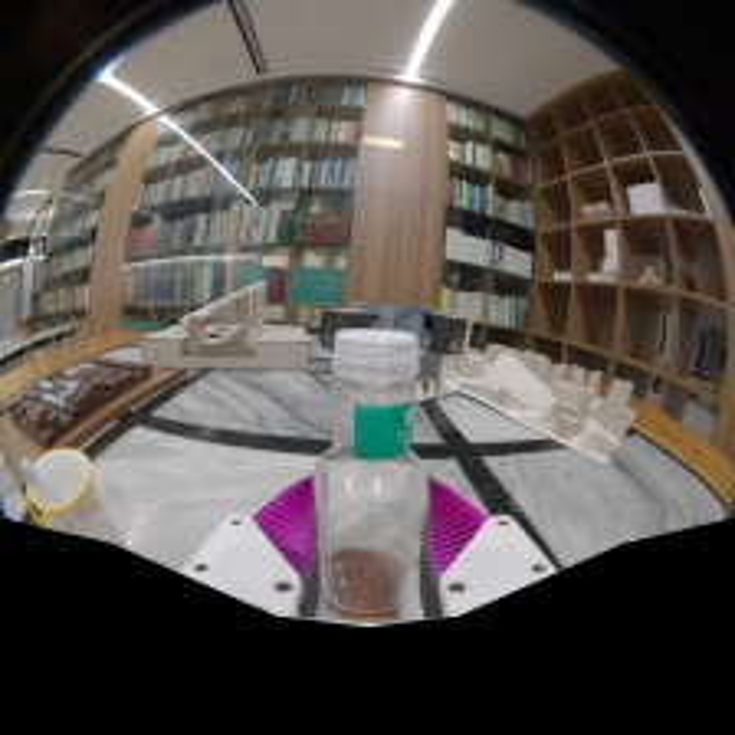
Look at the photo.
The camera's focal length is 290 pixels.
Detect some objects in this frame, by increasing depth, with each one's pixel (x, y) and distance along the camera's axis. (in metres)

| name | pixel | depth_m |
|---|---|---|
| white architectural model | [562, 428] | 0.499 |
| white architectural model | [224, 333] | 0.796 |
| wooden bookshelf | [241, 185] | 1.899 |
| wooden bookshelf | [487, 149] | 1.935 |

